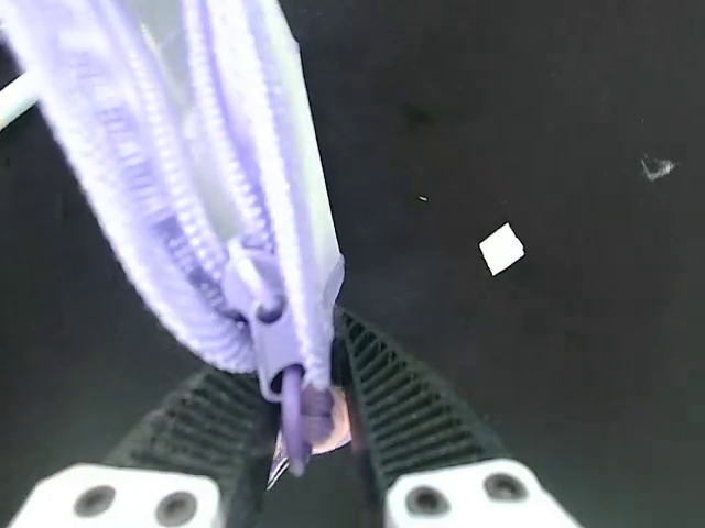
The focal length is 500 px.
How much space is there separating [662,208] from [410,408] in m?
0.293

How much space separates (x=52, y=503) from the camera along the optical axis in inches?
2.75

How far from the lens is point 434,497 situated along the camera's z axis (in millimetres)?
75

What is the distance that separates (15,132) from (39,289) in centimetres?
8.1

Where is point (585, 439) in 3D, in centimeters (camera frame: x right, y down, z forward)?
(15.5, 11.7, 32.4)

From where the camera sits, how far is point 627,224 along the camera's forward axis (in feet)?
1.024

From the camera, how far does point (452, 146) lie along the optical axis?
29.0cm

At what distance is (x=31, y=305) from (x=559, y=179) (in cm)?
30.4

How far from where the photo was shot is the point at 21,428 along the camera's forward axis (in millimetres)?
265

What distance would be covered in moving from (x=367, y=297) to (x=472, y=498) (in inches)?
8.67

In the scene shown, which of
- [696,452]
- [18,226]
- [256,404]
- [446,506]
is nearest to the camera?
[446,506]

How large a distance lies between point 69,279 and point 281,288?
0.699 ft

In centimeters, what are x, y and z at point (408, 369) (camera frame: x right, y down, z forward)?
(1.3, 2.4, 10.6)

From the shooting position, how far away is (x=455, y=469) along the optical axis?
7.9cm

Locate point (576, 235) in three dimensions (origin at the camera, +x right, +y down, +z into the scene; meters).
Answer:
(0.142, -0.014, 0.310)

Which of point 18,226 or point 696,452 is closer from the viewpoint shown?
point 18,226

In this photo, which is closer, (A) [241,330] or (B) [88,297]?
(A) [241,330]

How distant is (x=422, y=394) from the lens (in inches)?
3.87

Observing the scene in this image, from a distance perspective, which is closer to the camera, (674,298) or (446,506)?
(446,506)

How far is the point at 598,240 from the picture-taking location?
0.311 meters

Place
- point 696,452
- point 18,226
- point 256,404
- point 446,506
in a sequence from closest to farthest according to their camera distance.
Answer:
point 446,506 → point 256,404 → point 18,226 → point 696,452

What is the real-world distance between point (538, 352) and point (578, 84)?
164 mm

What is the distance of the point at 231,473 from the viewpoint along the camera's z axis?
82mm
